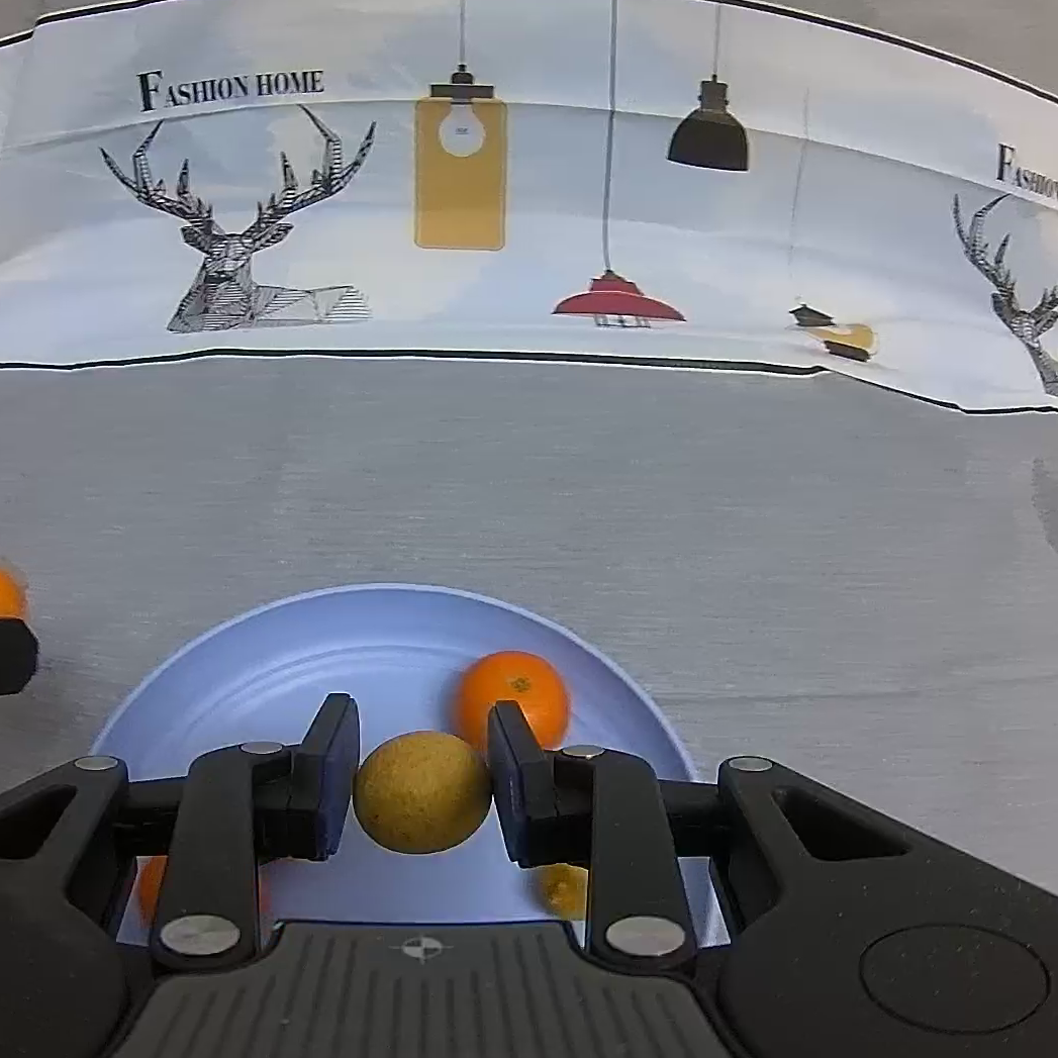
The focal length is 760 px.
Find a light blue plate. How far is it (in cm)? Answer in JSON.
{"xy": [394, 648], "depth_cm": 27.7}
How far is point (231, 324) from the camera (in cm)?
44.3
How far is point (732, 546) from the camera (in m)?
0.322
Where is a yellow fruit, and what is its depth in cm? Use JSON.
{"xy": [422, 789], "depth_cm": 11.8}
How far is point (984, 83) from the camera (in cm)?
36.7
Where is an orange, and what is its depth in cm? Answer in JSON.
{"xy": [512, 675], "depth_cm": 24.3}
